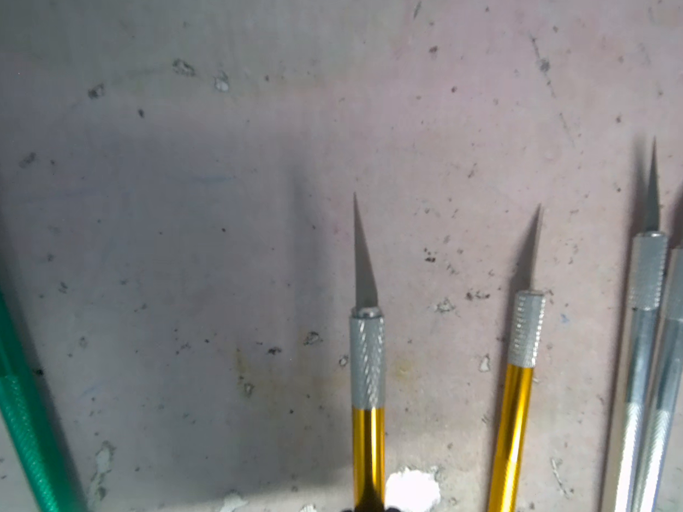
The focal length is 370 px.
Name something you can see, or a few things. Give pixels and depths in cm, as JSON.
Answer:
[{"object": "gold carving knife", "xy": [367, 438], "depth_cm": 8.8}]

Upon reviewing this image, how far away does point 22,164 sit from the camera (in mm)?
95

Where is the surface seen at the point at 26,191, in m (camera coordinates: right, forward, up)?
(-0.073, 0.095, 0.013)

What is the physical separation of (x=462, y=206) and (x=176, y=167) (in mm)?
73

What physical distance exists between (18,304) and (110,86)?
54 millimetres

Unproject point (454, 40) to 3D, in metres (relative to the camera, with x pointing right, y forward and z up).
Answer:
(0.029, 0.098, 0.050)

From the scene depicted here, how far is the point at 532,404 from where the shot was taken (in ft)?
0.345

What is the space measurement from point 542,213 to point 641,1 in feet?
0.184

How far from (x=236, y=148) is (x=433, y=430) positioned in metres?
0.091

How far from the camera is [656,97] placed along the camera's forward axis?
0.102m

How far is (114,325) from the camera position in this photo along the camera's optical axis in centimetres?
9.8

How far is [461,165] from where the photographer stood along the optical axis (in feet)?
0.328

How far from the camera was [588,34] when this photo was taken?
0.100m

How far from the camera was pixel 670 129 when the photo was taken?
102 mm

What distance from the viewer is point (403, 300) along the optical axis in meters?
0.101
